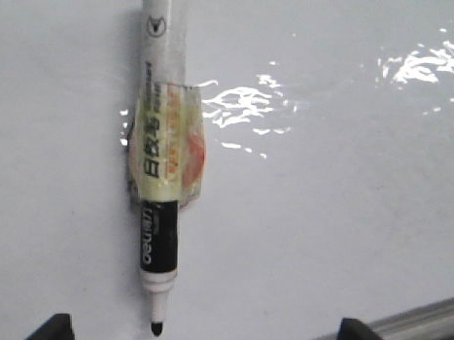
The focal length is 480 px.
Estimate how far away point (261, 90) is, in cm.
19.6
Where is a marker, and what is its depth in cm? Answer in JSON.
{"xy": [163, 17], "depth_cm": 15.5}
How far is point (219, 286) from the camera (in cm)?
21.1
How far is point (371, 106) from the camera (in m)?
0.209
